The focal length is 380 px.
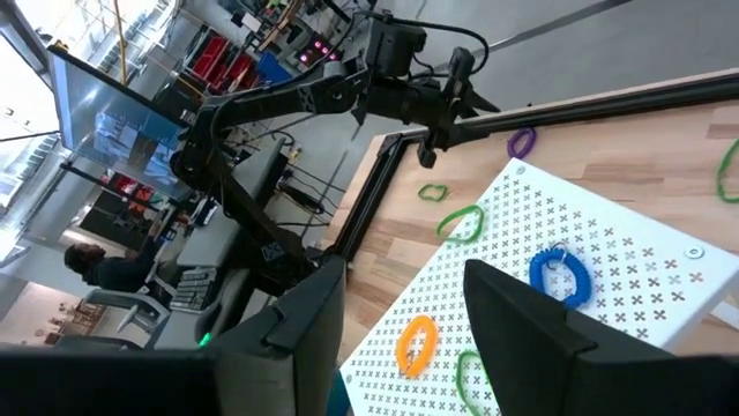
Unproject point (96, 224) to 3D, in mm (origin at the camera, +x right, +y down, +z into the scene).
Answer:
(-3074, 155, 4204)

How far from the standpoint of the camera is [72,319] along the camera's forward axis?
164.24 inches

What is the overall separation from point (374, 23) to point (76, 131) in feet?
3.71

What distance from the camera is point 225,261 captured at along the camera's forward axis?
1.12 m

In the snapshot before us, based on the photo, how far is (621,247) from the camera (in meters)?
0.28

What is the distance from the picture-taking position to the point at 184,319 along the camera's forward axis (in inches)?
52.11

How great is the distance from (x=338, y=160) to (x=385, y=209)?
277.4 cm

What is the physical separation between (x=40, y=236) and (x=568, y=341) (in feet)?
18.27

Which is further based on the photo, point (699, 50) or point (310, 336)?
point (699, 50)

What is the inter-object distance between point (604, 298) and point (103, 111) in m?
1.16

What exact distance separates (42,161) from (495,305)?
5.49m

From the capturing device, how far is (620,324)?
25.7 centimetres

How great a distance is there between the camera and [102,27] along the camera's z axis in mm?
4332

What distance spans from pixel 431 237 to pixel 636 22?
1868 millimetres

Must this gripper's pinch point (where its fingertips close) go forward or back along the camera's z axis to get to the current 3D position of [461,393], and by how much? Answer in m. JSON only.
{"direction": "forward", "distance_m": 0.203}

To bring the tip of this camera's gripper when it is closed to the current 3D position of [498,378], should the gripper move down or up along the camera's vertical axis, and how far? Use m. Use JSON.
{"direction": "down", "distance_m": 0.019}

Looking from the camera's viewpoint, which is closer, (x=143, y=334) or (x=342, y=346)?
(x=342, y=346)

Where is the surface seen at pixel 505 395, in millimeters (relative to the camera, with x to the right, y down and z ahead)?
(29, 40, 82)

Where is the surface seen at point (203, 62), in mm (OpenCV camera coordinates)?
(-2067, -1830, 4657)

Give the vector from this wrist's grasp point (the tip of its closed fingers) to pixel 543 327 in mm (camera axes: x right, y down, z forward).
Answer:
(20, 2, -42)

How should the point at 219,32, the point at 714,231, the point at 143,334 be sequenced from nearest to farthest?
the point at 714,231, the point at 143,334, the point at 219,32

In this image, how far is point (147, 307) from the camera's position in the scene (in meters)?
3.55

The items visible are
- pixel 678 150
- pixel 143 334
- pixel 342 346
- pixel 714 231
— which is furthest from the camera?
pixel 143 334

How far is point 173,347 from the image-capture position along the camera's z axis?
1.27 m

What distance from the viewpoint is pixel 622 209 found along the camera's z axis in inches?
11.51

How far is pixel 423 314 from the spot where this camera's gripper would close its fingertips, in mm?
303
